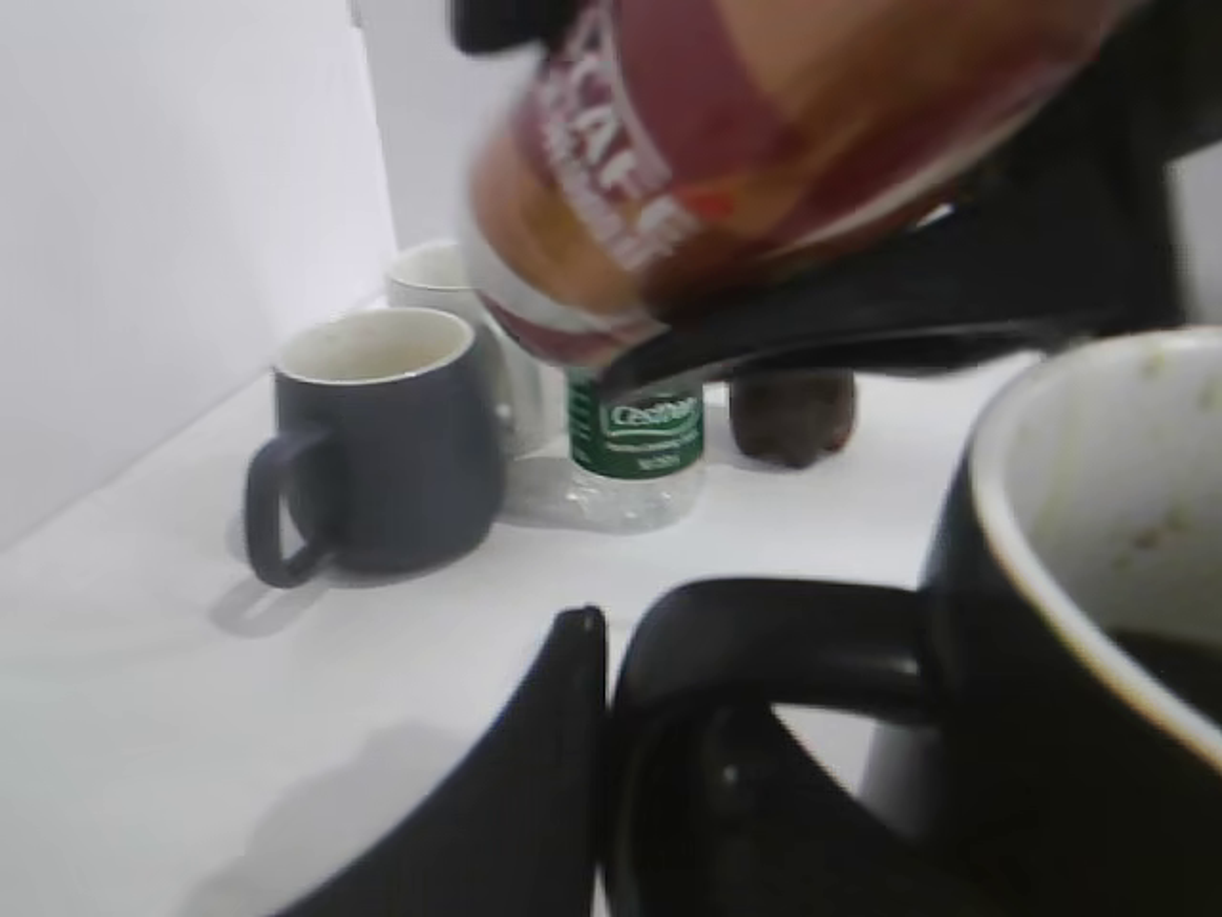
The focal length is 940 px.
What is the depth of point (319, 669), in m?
0.33
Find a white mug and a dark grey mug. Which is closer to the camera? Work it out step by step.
White mug: at (426, 276), depth ≈ 44.9 cm
Dark grey mug: at (384, 459), depth ≈ 34.8 cm
Depths: 34.8 < 44.9
Answer: dark grey mug
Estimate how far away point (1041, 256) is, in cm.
14.5
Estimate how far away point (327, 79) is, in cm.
60.3
